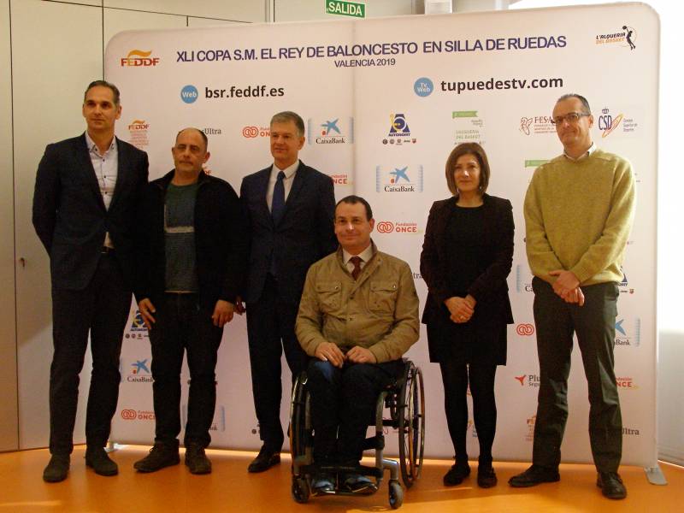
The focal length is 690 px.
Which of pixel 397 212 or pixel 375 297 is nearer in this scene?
pixel 375 297

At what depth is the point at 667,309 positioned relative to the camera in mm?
3938

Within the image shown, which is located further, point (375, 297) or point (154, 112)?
point (154, 112)

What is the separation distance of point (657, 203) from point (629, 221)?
0.57 meters

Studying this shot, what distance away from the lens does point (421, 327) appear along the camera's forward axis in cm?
388

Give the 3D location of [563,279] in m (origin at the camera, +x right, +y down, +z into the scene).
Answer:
(0.99, 0.10, 3.08)

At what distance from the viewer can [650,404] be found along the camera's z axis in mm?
3568

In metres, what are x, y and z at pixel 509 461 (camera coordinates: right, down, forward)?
(0.90, 1.11, 3.73)

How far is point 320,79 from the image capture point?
3.85m

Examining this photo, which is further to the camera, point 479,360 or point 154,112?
point 154,112

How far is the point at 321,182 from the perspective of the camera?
349 cm

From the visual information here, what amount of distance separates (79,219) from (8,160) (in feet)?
3.45

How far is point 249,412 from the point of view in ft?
12.9

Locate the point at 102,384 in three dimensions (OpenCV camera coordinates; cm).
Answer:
(-119, 63, 343)

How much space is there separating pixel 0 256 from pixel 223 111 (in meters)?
1.56

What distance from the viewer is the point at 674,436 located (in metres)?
3.86

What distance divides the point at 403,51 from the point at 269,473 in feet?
7.71

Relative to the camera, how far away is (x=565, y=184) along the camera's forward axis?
316 cm

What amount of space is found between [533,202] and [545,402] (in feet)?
3.08

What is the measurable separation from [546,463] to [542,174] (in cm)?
137

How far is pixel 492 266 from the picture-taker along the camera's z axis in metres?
3.13
